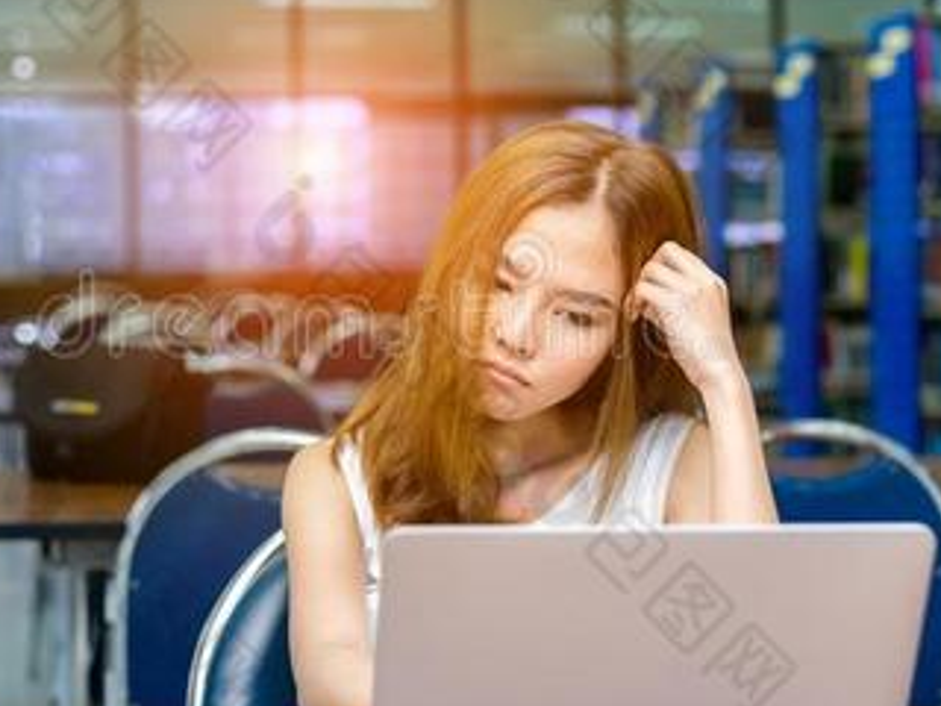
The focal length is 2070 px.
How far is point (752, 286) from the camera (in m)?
9.44
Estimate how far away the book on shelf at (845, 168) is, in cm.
854.7
